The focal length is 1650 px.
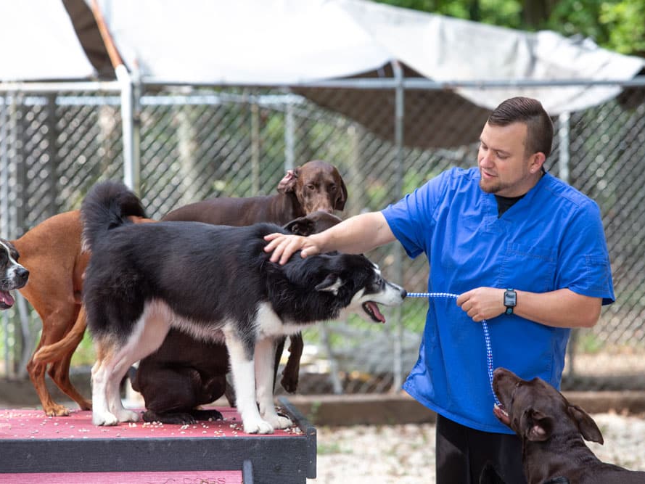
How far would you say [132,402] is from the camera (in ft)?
43.5

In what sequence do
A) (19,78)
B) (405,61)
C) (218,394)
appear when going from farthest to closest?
(405,61) > (19,78) > (218,394)

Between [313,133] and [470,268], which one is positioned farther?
[313,133]

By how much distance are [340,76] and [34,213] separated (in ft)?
12.8

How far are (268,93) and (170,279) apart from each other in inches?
503

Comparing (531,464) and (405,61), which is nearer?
(531,464)

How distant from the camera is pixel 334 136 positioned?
797 inches

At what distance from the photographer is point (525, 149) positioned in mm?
6589

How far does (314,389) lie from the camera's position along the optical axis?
17845mm

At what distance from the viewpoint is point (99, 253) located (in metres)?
7.22

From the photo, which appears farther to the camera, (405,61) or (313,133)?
(313,133)

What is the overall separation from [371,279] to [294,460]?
32.0 inches

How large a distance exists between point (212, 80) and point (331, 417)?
3.73 m

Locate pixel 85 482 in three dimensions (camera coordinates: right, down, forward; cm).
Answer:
(-92, 94, 643)

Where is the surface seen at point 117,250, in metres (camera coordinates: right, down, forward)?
(-0.88, 0.04, 7.12)

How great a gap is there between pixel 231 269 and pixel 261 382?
2.41 ft

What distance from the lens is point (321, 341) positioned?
64.0 feet

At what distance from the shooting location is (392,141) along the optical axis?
696 inches

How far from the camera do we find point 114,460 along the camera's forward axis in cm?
660

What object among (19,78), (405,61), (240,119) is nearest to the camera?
(19,78)

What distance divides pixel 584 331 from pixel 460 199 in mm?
12340

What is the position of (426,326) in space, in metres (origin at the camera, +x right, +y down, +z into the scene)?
(0.47, 0.38, 7.43)

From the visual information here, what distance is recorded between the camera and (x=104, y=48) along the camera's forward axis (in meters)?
15.2
